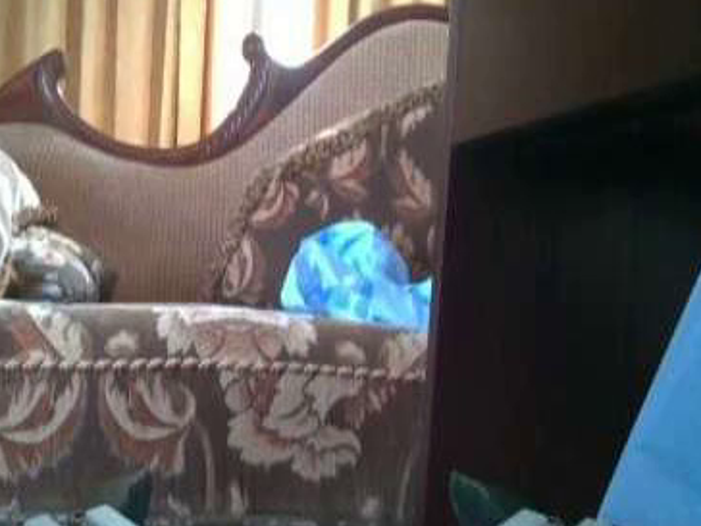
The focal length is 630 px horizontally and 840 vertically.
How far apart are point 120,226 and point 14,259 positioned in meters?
0.40

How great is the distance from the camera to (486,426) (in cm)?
54.2

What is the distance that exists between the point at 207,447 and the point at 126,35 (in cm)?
174.5

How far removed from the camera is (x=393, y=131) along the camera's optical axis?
5.262 feet

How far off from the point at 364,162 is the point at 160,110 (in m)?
1.04

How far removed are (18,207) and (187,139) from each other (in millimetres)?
911

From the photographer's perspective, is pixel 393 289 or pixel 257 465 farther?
pixel 393 289

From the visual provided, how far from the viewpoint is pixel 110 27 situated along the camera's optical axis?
7.355 feet

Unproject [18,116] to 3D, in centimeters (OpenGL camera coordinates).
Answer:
(-93.6, 31.2, -165.9)

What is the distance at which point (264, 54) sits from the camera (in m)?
1.83

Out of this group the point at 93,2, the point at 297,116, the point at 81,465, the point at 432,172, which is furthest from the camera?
the point at 93,2

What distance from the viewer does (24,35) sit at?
212.9 centimetres

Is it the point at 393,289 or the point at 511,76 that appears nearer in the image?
the point at 511,76

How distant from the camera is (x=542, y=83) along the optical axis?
0.44 metres

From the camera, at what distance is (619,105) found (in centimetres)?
37.2

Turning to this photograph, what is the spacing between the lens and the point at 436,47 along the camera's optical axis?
1878 mm

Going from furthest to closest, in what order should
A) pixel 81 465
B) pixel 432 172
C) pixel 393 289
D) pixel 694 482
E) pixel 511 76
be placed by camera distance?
pixel 432 172 → pixel 393 289 → pixel 81 465 → pixel 511 76 → pixel 694 482

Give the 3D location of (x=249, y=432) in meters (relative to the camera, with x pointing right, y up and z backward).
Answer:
(-0.141, -0.175, -0.848)

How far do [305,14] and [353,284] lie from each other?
133.0cm

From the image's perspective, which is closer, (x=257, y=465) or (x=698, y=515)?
(x=698, y=515)

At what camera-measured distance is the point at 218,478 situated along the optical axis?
2.730ft

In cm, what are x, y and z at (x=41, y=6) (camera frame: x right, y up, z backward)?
(-111.1, 69.4, -213.3)

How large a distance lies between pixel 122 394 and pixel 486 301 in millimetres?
514
